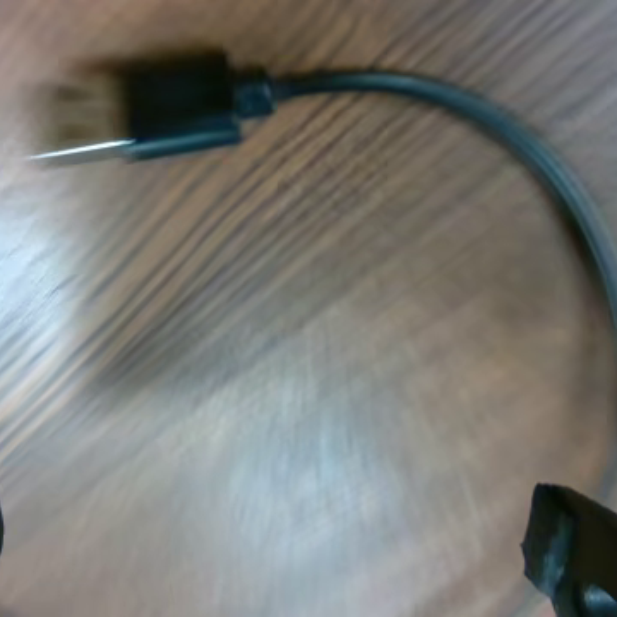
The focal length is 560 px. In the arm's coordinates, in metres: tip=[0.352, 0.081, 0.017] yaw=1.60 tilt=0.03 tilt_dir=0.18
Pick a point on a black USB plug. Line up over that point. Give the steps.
Black USB plug: pixel (153, 108)
Going straight down, the gripper lands at: (271, 415)
Gap right in the picture ≈ -0.019 m
Gap up in the picture ≈ 0.063 m
Picture right, in the arm's axes = (cos(yaw), sin(yaw)) = (cos(1.60), sin(1.60)) = (-0.029, 1.000)
Picture up, in the arm's axes = (-sin(yaw), cos(yaw)) = (-1.000, -0.029)
Move = gap right × picture right + gap up × picture up = -0.019 × (-0.029, 1.000) + 0.063 × (-1.000, -0.029) = (-0.062, -0.021) m
Goal = tip + move = (0.352, 0.081) + (-0.062, -0.021) = (0.290, 0.060) m
Length of the move = √((-0.062)² + (-0.021)²) = 0.065 m
Lined up before the move (within 0.02 m)? 0.065 ≥ 0.02, so no
